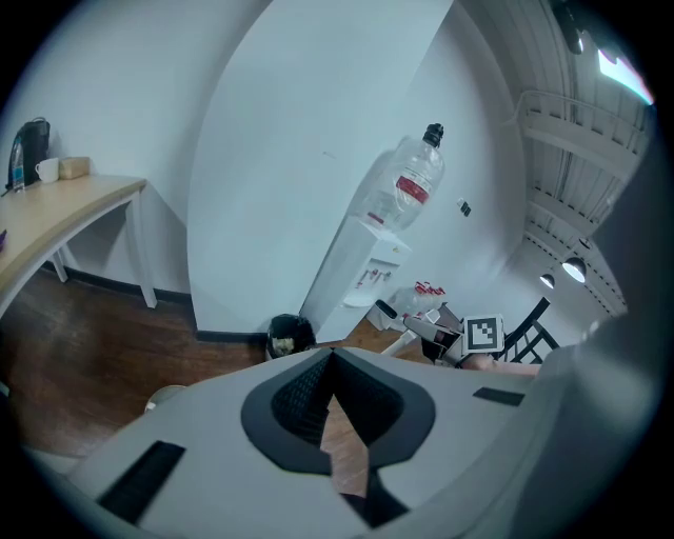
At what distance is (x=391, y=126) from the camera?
651 mm

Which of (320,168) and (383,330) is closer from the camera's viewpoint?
(320,168)

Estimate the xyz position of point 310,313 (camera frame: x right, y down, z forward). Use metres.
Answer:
(-0.163, 0.343, 1.076)

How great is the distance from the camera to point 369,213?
0.786 meters

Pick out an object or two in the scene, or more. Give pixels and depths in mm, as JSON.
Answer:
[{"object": "trash can", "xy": [286, 336], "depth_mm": 885}]

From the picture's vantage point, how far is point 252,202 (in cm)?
45.4

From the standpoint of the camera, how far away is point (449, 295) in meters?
2.438

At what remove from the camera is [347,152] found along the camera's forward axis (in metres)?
0.463

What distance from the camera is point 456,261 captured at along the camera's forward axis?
178.4 cm

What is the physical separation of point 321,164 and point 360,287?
61.5cm

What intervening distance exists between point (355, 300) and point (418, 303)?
955 millimetres

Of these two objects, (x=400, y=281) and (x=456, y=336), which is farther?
(x=400, y=281)

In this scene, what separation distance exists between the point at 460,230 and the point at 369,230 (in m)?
1.405

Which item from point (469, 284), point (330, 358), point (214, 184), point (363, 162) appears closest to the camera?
point (330, 358)

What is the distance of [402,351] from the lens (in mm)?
1339

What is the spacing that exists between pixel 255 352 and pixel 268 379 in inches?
38.78

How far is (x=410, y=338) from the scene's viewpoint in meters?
0.312

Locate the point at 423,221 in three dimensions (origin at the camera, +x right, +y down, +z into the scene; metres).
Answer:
(0.720, -0.342, 1.140)
